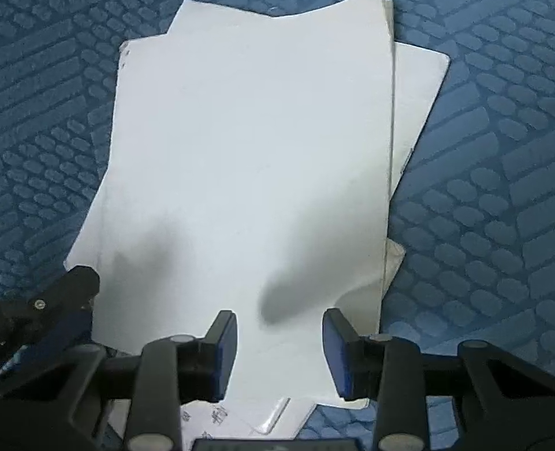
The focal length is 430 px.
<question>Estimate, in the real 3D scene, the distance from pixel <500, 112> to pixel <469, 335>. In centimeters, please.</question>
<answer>9.5 cm</answer>
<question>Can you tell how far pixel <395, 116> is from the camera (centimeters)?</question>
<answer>18.5 cm</answer>
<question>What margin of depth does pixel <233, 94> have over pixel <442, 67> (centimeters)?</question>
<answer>4.5 cm</answer>
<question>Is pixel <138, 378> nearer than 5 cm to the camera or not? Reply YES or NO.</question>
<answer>NO</answer>
